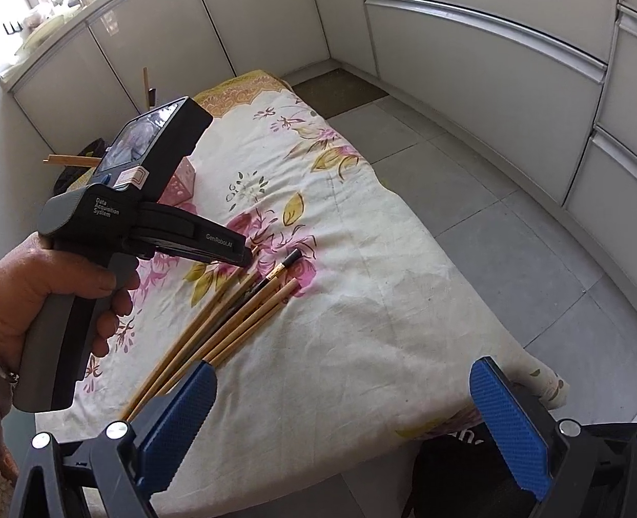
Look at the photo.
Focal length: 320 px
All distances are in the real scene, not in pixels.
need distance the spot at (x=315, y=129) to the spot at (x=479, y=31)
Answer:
16.3 inches
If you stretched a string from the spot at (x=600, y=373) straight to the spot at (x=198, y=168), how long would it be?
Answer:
31.7 inches
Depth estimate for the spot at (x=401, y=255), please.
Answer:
10.7 inches
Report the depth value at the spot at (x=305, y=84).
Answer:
48.9 inches
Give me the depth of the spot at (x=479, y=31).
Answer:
17.4 inches
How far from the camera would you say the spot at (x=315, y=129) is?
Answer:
16.9 inches
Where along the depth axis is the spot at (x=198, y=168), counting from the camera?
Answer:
18.4 inches
